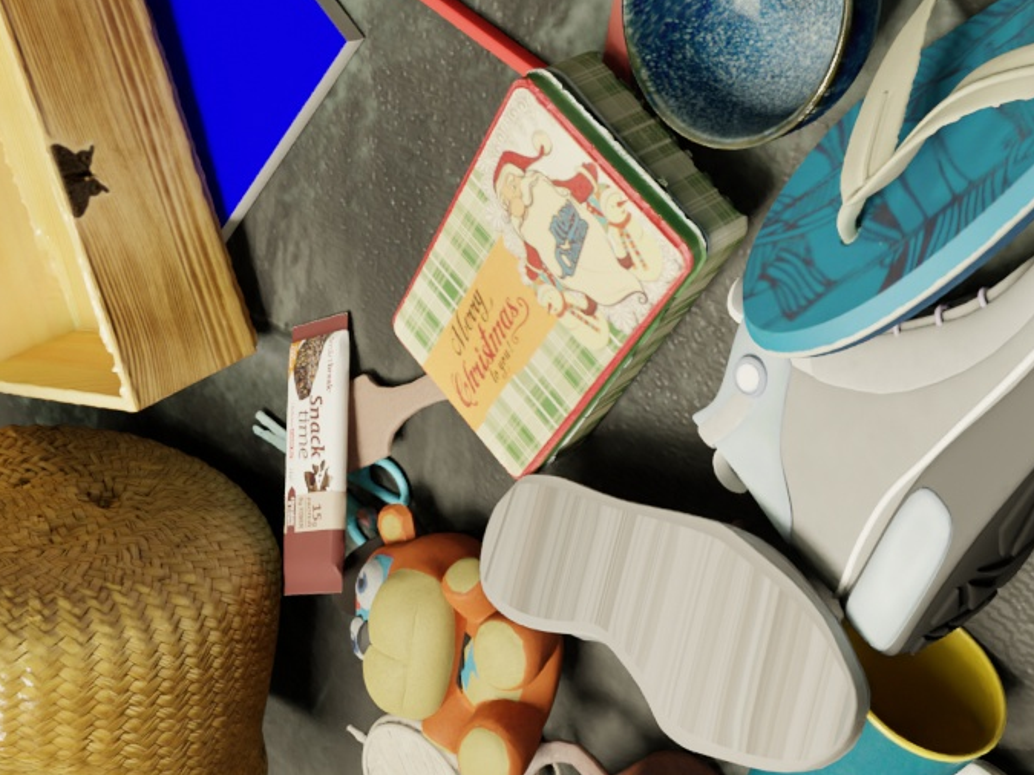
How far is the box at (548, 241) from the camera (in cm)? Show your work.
Edge pixels: (656, 119), (440, 398)
Actual size parallel to the image plane ≈ 16.5 cm
Size in the image = √((656 − 440)² + (398 − 119)²) = 353 px
Focal length ≈ 1410 px
Depth = focal length × actual size / size in the image = 1410 × 16.5 / 353 = 65.9 cm
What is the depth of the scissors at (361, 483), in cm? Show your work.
Edge pixels: (262, 409), (368, 542)
Actual size parallel to the image plane ≈ 10.3 cm
Size in the image = √((368 − 262)² + (542 − 409)²) = 170 px
Depth = focal length × actual size / size in the image = 1410 × 10.3 / 170 = 85.4 cm
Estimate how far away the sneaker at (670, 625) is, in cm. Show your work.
Edge pixels: (511, 487), (854, 743)
Actual size parallel to the image plane ≈ 19.4 cm
Size in the image = √((854 − 511)² + (743 − 487)²) = 428 px
Depth = focal length × actual size / size in the image = 1410 × 19.4 / 428 = 63.9 cm
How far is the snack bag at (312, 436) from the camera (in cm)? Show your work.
Edge pixels: (321, 319), (314, 595)
Actual size parallel to the image plane ≈ 15.9 cm
Size in the image = √((321 − 314)² + (595 − 319)²) = 276 px
Depth = focal length × actual size / size in the image = 1410 × 15.9 / 276 = 81.2 cm
